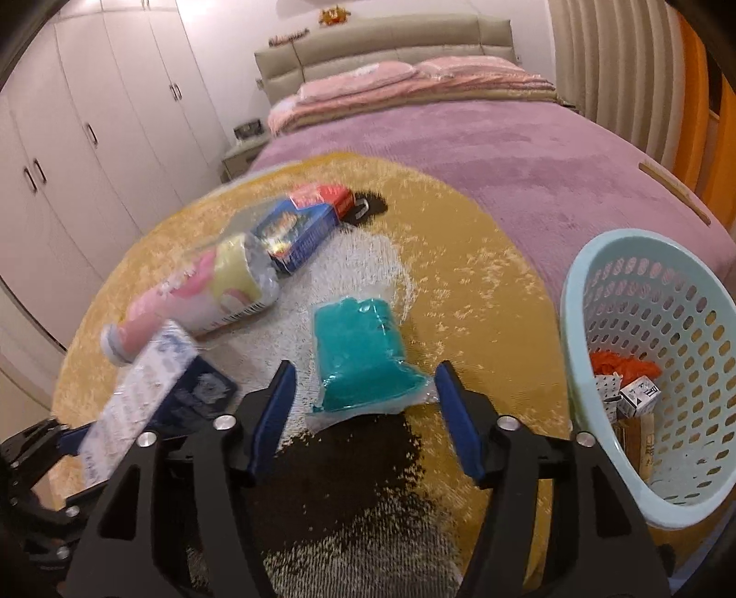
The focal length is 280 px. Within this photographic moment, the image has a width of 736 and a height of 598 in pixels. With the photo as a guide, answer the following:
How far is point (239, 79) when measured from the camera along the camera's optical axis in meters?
1.539

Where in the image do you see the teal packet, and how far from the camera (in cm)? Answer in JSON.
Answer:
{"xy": [361, 359], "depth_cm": 11.4}

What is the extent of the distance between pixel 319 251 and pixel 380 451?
5.67 inches

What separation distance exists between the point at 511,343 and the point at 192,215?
0.399 metres

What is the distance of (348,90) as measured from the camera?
117.5cm

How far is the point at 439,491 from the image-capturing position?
3.72 inches

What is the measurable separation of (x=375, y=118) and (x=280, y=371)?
132.4cm

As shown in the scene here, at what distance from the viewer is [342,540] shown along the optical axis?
0.288 feet

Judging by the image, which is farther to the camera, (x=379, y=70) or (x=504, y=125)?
(x=379, y=70)

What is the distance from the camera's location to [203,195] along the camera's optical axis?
1594 millimetres

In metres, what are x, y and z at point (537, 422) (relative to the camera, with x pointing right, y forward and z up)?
(0.074, 0.100, -0.054)

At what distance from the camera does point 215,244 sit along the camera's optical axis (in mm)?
258

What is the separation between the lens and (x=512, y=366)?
120 millimetres

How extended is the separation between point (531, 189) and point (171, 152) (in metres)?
1.836

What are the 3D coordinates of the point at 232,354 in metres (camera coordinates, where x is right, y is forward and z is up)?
(-0.086, 0.165, -0.035)

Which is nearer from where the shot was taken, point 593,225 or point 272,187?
point 272,187

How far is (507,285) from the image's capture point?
0.484ft
